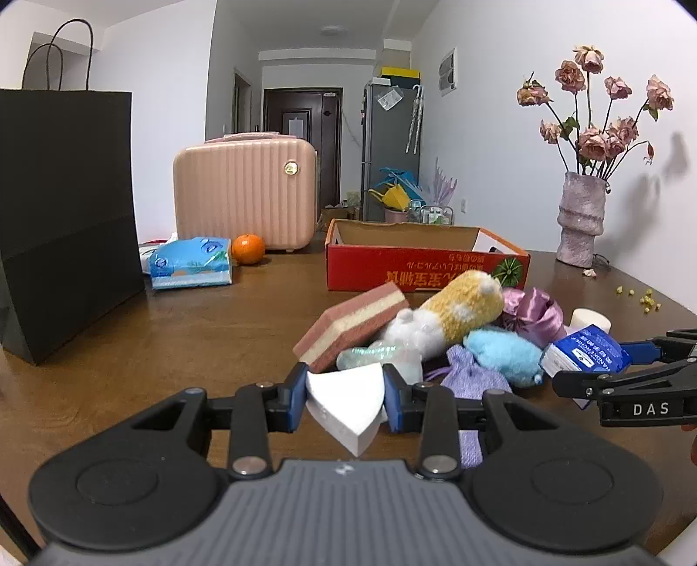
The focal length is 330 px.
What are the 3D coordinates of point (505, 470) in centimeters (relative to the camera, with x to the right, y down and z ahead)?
(3.2, 3.6, 5.3)

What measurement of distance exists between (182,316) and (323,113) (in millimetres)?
4801

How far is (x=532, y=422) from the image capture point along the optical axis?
0.078m

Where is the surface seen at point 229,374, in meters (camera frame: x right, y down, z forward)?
(-0.112, 0.079, 0.291)

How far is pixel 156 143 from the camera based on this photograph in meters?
2.387

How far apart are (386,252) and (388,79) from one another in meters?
3.095

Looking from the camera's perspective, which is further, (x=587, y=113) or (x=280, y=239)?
(x=587, y=113)

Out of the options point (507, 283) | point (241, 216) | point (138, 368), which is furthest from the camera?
point (241, 216)

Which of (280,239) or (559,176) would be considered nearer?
(280,239)

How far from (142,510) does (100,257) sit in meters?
0.458

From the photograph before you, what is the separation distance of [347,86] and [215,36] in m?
2.499

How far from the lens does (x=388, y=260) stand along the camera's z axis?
1.541 feet

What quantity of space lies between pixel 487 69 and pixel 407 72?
166.3 centimetres

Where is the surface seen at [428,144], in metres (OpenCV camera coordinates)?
(0.755, -1.350, 2.714)

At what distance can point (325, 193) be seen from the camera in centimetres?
484.5

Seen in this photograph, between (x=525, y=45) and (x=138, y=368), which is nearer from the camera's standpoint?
(x=138, y=368)

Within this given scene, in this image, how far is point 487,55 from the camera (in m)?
1.400

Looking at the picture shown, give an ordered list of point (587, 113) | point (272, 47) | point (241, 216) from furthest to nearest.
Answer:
1. point (272, 47)
2. point (587, 113)
3. point (241, 216)

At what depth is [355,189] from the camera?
4829mm

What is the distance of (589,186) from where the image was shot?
2.004ft

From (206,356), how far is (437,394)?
0.918ft

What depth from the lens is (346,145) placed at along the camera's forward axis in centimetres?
457.9

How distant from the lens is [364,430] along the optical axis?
0.384 feet
